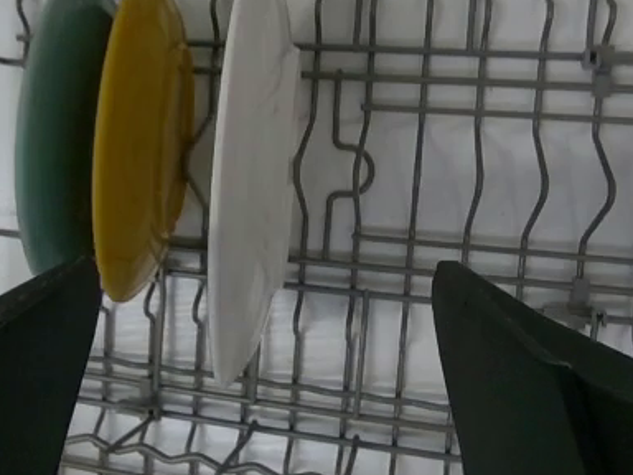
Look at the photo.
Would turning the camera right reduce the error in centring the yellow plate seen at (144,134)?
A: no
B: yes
A: no
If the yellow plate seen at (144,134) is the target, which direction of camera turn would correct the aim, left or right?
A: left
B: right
A: left
